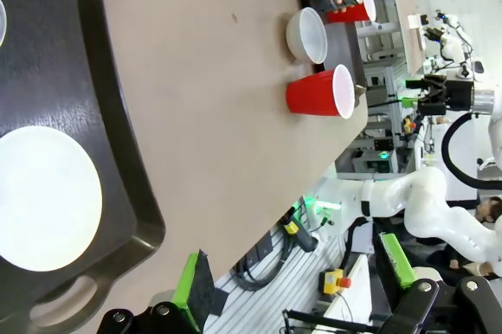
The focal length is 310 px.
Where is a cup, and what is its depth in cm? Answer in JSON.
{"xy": [324, 93], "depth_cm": 53.4}
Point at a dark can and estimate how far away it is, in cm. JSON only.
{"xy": [324, 3], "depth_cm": 66.8}
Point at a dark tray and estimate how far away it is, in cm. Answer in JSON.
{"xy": [58, 76], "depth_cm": 24.6}
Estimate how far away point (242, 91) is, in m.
0.485
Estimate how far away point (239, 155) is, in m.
0.471
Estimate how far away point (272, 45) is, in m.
0.558
